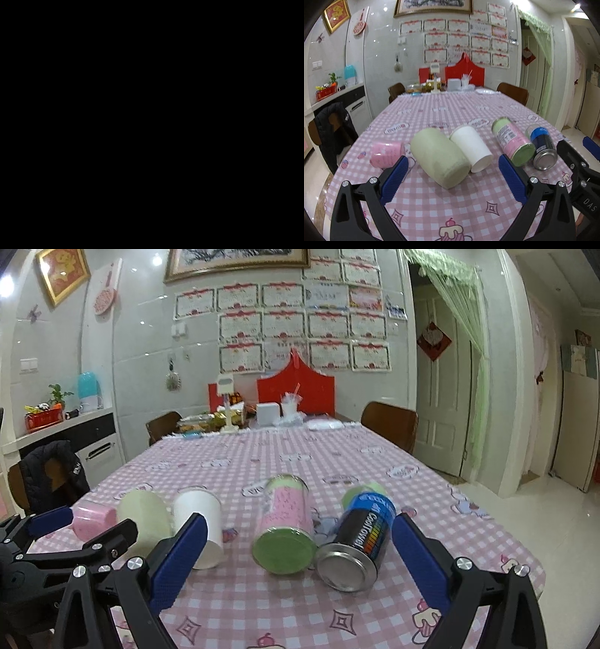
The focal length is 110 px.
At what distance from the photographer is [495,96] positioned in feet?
2.54

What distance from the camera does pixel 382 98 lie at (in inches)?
48.53

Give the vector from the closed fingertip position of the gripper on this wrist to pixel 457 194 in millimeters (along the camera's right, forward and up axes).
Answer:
(8, 43, -88)

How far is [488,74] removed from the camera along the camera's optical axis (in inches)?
50.84

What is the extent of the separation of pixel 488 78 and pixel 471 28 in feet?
2.23

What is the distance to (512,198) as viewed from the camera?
0.499ft

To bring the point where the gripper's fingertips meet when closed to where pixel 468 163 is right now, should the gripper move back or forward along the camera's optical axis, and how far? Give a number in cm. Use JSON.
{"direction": "forward", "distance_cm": 4.1}

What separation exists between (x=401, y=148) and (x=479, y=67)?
3.640ft

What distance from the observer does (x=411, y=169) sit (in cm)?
22.1

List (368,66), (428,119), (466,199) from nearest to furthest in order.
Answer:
(466,199) → (428,119) → (368,66)

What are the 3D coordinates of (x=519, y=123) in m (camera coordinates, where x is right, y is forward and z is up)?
(0.272, 0.412, 0.004)

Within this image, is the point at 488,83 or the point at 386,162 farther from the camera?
the point at 488,83

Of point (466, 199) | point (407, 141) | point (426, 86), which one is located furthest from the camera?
point (426, 86)

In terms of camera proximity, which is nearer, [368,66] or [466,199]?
[466,199]

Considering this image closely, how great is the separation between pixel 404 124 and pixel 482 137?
276 millimetres

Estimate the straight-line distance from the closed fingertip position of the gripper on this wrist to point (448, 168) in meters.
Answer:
0.04

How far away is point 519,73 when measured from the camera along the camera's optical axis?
4.325 feet

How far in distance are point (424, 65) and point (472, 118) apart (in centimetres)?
102.9

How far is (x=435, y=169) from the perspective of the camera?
0.539 feet

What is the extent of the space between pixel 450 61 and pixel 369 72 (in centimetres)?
102.2

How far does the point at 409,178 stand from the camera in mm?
198

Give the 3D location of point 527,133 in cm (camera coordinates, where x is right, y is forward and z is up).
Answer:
(22.9, 29.4, -3.1)

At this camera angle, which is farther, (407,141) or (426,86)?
(426,86)

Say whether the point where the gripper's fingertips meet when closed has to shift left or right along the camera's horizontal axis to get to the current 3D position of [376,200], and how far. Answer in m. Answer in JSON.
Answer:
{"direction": "left", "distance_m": 0.045}

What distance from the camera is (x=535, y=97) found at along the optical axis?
1.80 meters

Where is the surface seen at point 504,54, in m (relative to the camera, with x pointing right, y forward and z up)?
(0.665, 1.172, 0.900)

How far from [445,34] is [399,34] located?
1.747 feet
